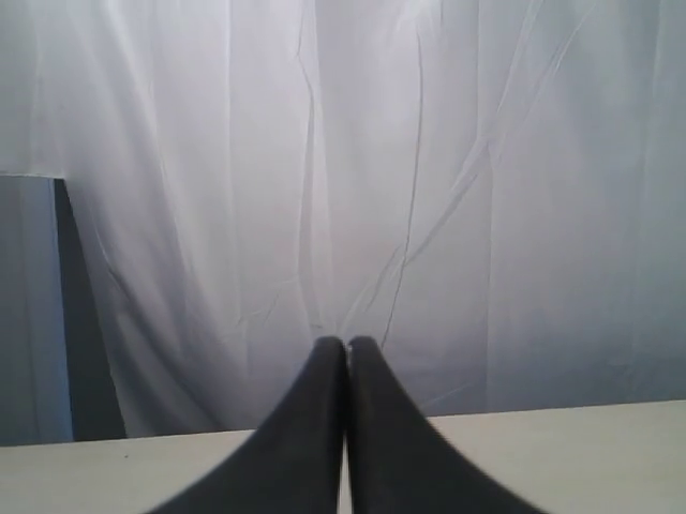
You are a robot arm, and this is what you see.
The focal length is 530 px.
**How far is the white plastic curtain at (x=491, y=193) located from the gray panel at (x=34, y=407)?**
Approximately 0.858 m.

